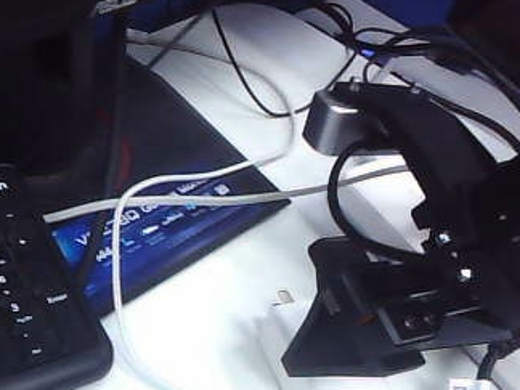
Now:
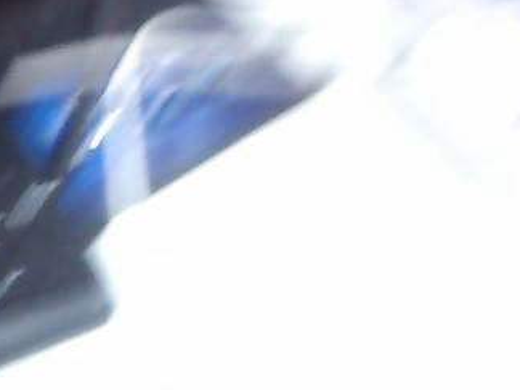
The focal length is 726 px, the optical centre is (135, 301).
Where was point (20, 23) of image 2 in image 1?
[51, 191]
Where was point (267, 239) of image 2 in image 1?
[215, 325]
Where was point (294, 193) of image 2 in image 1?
[237, 293]
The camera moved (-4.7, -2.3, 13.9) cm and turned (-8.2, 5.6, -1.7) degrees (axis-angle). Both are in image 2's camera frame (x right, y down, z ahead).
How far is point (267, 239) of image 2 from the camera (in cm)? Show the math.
In image 1: (215, 325)
Lens distortion: small
With the camera's turn undone = (215, 325) rotated by (8.2, -5.6, 1.7) degrees = (145, 222)
Shift in x = 145 - 267 = -122 px
Pixels from centre = 145 - 135 = 10 px
Depth = (focal length * move right - pixels from centre * move ahead) / shift = (726 * (-4.7) - 10 * 13.9) / (-122) = (-3412.2 - 139) / (-122) = -3551.2 / (-122) = 29.1 cm
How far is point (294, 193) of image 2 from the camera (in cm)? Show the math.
In image 1: (237, 293)
Lens distortion: small
With the camera's turn undone = (237, 293) rotated by (8.2, -5.6, 1.7) degrees = (168, 191)
Shift in x = 168 - 294 = -126 px
Pixels from centre = 168 - 135 = 33 px
Depth = (focal length * move right - pixels from centre * move ahead) / shift = (726 * (-4.7) - 33 * 13.9) / (-126) = (-3412.2 - 458.7) / (-126) = -3870.9 / (-126) = 30.7 cm
